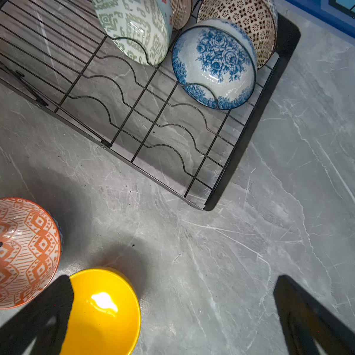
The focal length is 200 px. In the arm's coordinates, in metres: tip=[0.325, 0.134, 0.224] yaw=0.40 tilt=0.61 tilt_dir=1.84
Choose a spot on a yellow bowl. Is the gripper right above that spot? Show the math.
Yellow bowl: at (102, 310)
Going straight down, the gripper lands at: (162, 227)
Gap right in the image ≈ -0.081 m
Gap up in the image ≈ -0.101 m
Image right, in the arm's axes = (cos(yaw), sin(yaw)) = (cos(0.40), sin(0.40)) = (0.921, 0.389)
Image up, in the arm's axes = (-sin(yaw), cos(yaw)) = (-0.389, 0.921)
Move = gap right × image right + gap up × image up = -0.081 × (0.921, 0.389) + (-0.101) × (-0.389, 0.921) = (-0.035, -0.125) m
Goal = tip + move = (0.325, 0.134) + (-0.035, -0.125) = (0.290, 0.009) m
Distance to move = √((-0.035)² + (-0.125)²) = 0.130 m
Lined up (within 0.02 m)? 0.130 ≥ 0.02, so no
